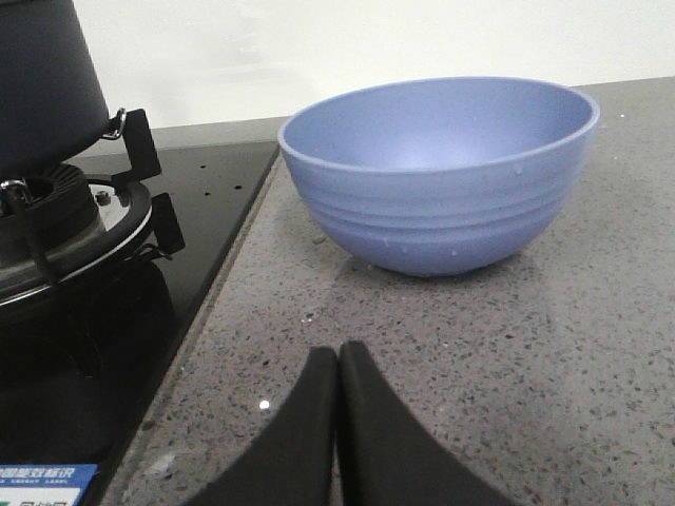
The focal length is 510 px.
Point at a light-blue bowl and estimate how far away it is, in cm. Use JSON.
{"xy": [442, 174], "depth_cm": 18.8}
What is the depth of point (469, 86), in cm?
32.0
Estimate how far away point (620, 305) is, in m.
0.226
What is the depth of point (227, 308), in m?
0.257
